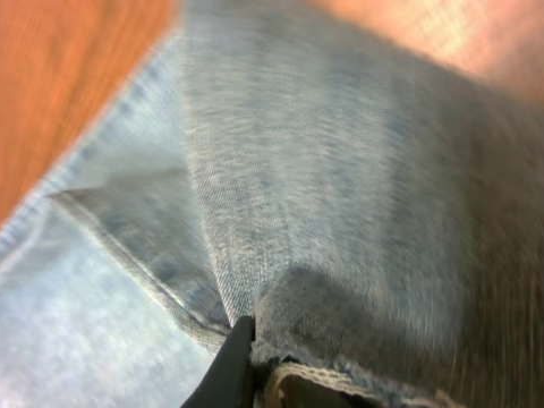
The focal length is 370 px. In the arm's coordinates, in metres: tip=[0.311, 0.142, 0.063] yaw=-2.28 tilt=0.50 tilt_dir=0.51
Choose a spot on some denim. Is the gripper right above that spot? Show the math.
Denim: at (308, 186)
Where the gripper would land: (342, 248)
Error right in the picture ≈ -0.017 m
Error up in the picture ≈ 0.024 m
Picture right, in the arm's axes = (cos(yaw), sin(yaw)) = (cos(-2.28), sin(-2.28)) = (-0.651, -0.759)
Picture up, in the arm's axes = (-sin(yaw), cos(yaw)) = (0.759, -0.651)
Move = error right * picture right + error up * picture up = -0.017 * (-0.651, -0.759) + 0.024 * (0.759, -0.651) = (0.029, -0.003) m
Target = tip + move = (0.311, 0.142) + (0.029, -0.003) = (0.340, 0.139) m
Distance to move = sqrt(0.029^2 + (-0.003)^2) = 0.029 m
Lined up (within 0.02 m)? 0.029 >= 0.02, so no
